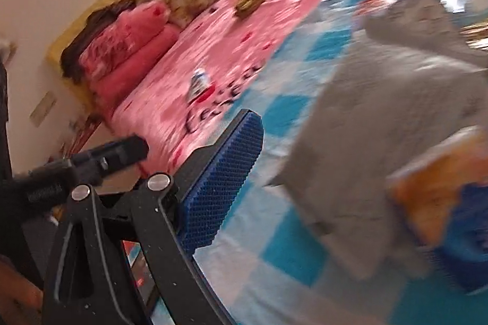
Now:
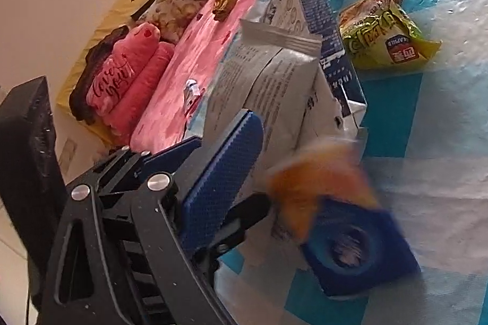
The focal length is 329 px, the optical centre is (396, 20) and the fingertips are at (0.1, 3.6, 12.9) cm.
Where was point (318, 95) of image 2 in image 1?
[480, 104]
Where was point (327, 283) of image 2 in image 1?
[468, 278]
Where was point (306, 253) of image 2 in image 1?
[439, 255]
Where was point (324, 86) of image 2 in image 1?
out of view
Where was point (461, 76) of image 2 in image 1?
out of view
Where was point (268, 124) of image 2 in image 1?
[423, 127]
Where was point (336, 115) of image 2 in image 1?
out of view
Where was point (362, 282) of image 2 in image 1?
out of view
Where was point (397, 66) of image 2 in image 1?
out of view
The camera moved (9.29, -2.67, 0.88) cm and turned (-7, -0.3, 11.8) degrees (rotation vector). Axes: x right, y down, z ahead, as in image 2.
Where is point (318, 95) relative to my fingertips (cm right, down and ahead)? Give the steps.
In image 1: (480, 104)
Lens distortion: small
With the camera's turn undone = (480, 104) rotated by (7, 0.3, -11.8) degrees = (491, 44)
Shift in x = 491 − 318 = 173 px
Pixels from centre = 491 − 396 = 95 px
Depth = (focal length × move right − pixels from centre × move ahead) ÷ shift = (329 × 9.29 − 95 × 0.88) ÷ 173 = (3056.41 − 83.6) ÷ 173 = 2972.81 ÷ 173 = 17.2 cm
Right of the camera ≈ -4.3 cm
Down from the camera ≈ 4.1 cm
Offset = (right, down, depth) − fingertips = (-4.3, 4.1, 17.2) − (0.1, 3.6, 12.9) = (-4.4, 0.5, 4.3) cm
Would closing now pinch that exact spot? no
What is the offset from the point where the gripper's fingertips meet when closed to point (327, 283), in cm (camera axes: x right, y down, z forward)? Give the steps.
In image 1: (468, 278)
Lens distortion: too large to triangulate
Depth ≈ 11.7 cm
Right of the camera ≈ -3.3 cm
Down from the camera ≈ 12.6 cm
Offset = (right, down, depth) − fingertips = (-3.3, 12.6, 11.7) − (0.1, 3.6, 12.9) = (-3.4, 9.0, -1.2) cm
Would closing now pinch that exact spot? no
